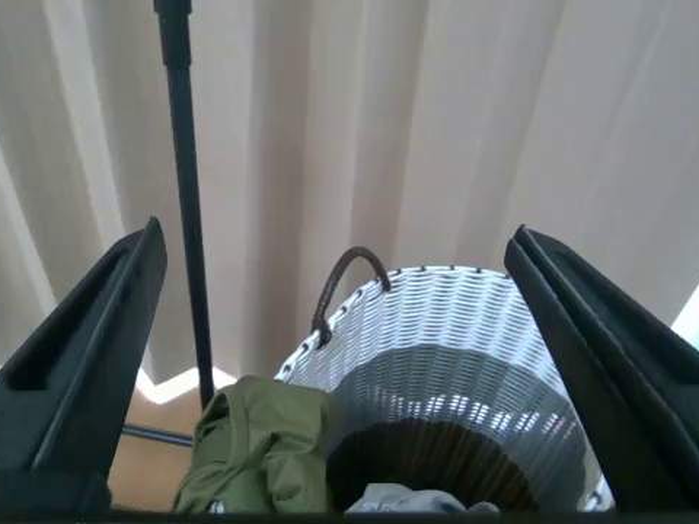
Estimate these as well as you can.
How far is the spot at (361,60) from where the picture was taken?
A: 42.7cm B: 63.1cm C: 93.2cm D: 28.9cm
B
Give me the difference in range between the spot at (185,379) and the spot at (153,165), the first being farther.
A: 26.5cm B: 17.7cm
A
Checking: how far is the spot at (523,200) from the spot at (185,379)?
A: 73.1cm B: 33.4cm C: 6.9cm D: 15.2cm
A
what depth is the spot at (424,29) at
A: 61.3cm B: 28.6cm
A
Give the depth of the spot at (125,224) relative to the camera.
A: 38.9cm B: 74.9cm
B
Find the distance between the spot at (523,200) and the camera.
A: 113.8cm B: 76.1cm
B
